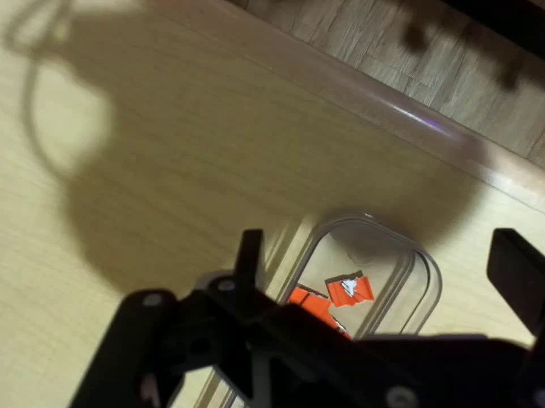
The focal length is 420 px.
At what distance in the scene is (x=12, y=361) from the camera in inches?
13.94

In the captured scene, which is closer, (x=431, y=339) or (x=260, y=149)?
(x=431, y=339)

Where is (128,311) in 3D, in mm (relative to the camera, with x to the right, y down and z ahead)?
(-36, 27, 106)

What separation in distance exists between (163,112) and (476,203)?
217 mm

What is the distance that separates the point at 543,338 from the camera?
0.273 ft

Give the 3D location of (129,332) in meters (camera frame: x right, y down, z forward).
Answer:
(-0.033, 0.030, 0.098)

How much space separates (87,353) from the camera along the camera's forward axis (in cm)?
34.2

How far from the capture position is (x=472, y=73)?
943 mm

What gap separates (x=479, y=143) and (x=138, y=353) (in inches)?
9.75

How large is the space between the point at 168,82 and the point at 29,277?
187 millimetres

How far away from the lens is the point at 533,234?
0.267 metres

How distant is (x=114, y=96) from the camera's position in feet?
0.937

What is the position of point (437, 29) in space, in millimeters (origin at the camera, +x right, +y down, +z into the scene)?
(379, -401, 929)

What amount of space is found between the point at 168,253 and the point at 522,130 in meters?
0.959

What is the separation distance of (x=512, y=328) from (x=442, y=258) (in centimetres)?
7.4

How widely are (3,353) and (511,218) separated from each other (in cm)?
40.2

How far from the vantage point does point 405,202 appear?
0.274 meters

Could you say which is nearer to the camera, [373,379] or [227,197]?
[373,379]

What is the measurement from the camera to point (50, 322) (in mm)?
339

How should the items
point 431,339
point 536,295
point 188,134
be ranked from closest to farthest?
point 431,339
point 536,295
point 188,134

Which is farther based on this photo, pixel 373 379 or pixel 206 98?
pixel 206 98

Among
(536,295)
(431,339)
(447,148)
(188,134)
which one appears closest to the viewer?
(431,339)

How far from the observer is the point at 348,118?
10.49 inches
